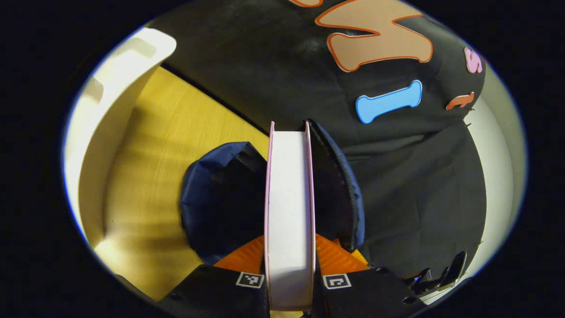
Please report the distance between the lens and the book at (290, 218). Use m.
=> 0.102
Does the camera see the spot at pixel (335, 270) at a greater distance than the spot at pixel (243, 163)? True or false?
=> false
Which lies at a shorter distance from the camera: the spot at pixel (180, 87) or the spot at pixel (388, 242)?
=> spot at pixel (180, 87)
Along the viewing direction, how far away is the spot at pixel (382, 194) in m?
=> 0.590
